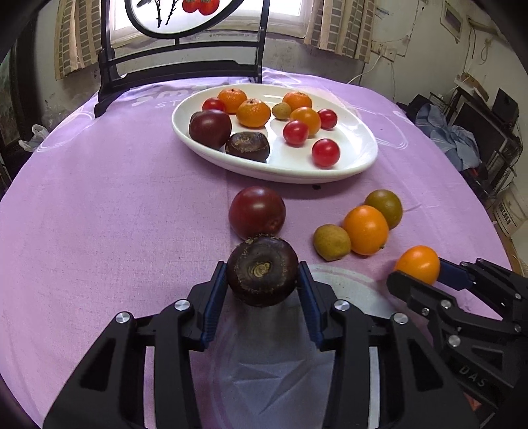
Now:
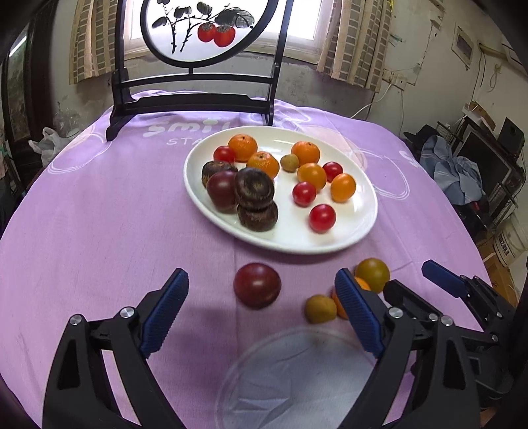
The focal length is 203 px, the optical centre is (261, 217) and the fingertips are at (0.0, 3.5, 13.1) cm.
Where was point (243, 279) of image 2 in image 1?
[240, 203]
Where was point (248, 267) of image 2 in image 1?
[245, 191]
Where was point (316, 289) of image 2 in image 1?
[324, 222]
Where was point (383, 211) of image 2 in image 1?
[383, 157]
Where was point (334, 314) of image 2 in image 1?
[349, 248]
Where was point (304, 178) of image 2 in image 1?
[297, 119]
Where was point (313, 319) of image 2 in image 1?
[325, 253]
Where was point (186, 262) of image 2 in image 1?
[173, 203]
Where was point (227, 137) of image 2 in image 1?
[216, 92]
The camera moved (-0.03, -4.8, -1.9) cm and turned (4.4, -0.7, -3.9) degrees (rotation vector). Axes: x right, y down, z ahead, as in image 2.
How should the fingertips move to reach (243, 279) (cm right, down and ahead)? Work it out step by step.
Same point in image 1: (240, 203)
Lens distortion: small
Corrected for the turn = (240, 203) rotated by (-4.4, 0.7, 3.9) degrees = (243, 217)
Shift in y = 217 - 279 = -62 px
Pixels from centre = 217 - 217 = 0 px
Depth = (focal length × move down - pixels from centre × move ahead) / shift = (203 × (-4.8) - 0 × (-1.9)) / (-62) = (-974.4 - 0) / (-62) = -974.4 / (-62) = 15.7 cm
Right of the camera = (x - centre x) × depth / focal length = (243 - 261) × 15.7 / 203 = -1.4 cm
Down from the camera = (y - centre y) × depth / focal length = (279 - 217) × 15.7 / 203 = 4.8 cm
Offset = (right, down, depth) - fingertips = (-1.4, 4.8, 15.7) - (0.0, 3.5, 13.1) = (-1.4, 1.3, 2.6) cm
Is that point where the fingertips would close? no
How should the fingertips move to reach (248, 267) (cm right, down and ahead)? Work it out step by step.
Same point in image 1: (245, 191)
Lens distortion: small
Corrected for the turn = (245, 191) rotated by (-4.4, 0.7, 3.9) degrees = (249, 206)
Shift in y = 206 - 267 = -61 px
Pixels from centre = 206 - 217 = -11 px
Depth = (focal length × move down - pixels from centre × move ahead) / shift = (203 × (-4.8) - (-11) × (-1.9)) / (-61) = (-974.4 - 20.9) / (-61) = -995.3 / (-61) = 16.3 cm
Right of the camera = (x - centre x) × depth / focal length = (248 - 261) × 16.3 / 203 = -1.0 cm
Down from the camera = (y - centre y) × depth / focal length = (267 - 217) × 16.3 / 203 = 4.0 cm
Offset = (right, down, depth) - fingertips = (-1.0, 4.0, 16.3) - (0.0, 3.5, 13.1) = (-1.0, 0.5, 3.2) cm
Is that point where the fingertips would close? no
